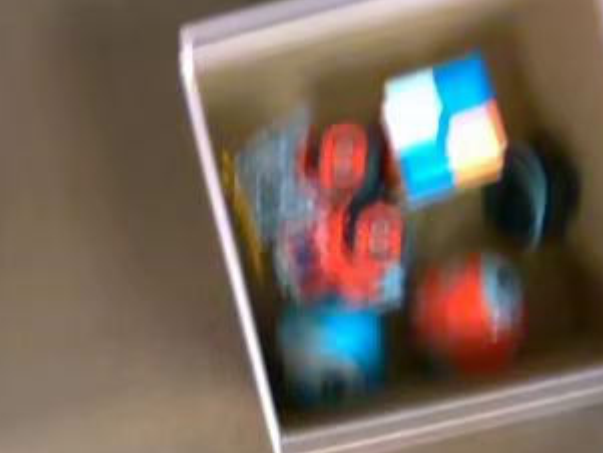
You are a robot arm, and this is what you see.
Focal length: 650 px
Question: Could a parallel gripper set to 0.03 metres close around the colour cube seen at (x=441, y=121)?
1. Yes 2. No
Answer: 2.

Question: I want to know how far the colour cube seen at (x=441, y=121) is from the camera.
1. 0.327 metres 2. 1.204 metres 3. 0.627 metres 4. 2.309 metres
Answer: 1.

